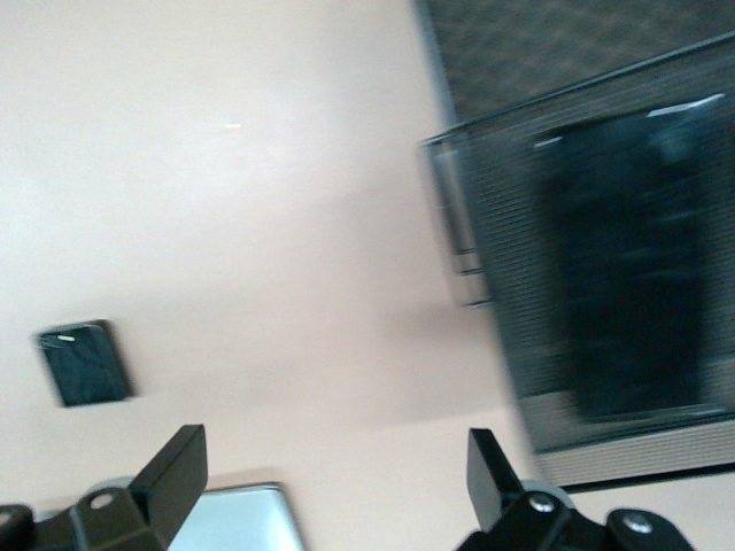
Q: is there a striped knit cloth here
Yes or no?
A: no
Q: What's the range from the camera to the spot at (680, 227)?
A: 8.1 inches
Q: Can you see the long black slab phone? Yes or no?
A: yes
